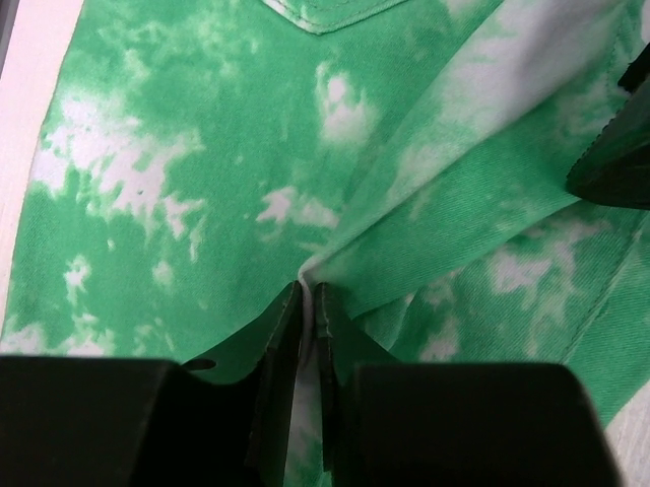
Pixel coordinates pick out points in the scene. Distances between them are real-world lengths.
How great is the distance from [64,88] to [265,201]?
0.11 m

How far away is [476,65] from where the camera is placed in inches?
4.90

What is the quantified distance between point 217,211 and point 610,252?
0.14 m

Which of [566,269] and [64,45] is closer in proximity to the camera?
[566,269]

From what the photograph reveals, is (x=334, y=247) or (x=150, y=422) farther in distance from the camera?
(x=334, y=247)

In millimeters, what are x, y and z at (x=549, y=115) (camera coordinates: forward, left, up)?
(129, -74, 44)

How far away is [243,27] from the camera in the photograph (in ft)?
0.52

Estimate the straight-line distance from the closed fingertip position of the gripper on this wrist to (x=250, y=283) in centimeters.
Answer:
2.4

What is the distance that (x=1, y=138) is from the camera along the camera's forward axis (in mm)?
184

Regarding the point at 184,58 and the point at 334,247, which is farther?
the point at 184,58

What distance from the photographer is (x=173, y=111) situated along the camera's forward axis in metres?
0.17

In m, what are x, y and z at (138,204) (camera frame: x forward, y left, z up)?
(0.168, 0.079, 0.019)

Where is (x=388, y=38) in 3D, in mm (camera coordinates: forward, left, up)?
(142, -23, 76)

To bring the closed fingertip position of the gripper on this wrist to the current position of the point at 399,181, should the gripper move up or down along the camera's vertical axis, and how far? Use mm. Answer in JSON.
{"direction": "up", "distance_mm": 40}

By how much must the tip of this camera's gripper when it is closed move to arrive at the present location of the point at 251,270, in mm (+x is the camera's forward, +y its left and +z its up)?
(6, 23, 8)

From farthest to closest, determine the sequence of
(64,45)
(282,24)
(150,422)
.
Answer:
(64,45) → (282,24) → (150,422)

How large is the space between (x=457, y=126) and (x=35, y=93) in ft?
0.62

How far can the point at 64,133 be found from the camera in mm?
179

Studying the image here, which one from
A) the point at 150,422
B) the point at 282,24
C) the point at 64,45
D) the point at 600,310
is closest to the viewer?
the point at 150,422

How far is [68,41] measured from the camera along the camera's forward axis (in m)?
0.18

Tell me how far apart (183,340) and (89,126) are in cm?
10.5

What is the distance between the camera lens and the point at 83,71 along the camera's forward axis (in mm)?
178

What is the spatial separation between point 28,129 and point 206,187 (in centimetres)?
9.6

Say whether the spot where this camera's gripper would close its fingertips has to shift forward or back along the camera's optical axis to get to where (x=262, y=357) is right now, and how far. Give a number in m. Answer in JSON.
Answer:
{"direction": "back", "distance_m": 0.069}

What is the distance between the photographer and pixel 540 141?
0.422 ft

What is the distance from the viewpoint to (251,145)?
157 mm

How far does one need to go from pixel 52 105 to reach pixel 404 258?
0.17 meters
